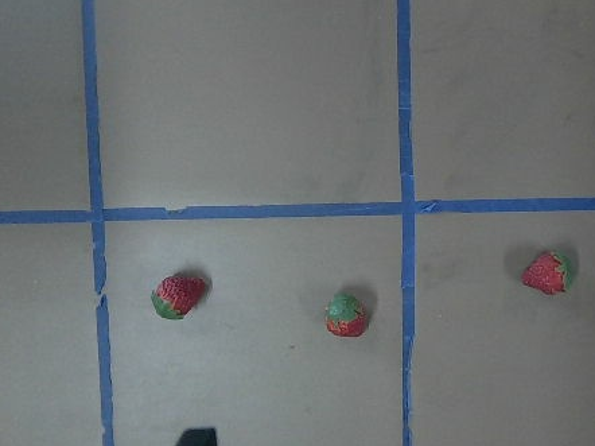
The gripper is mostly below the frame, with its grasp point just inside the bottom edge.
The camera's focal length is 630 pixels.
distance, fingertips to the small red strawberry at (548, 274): 32.2 centimeters
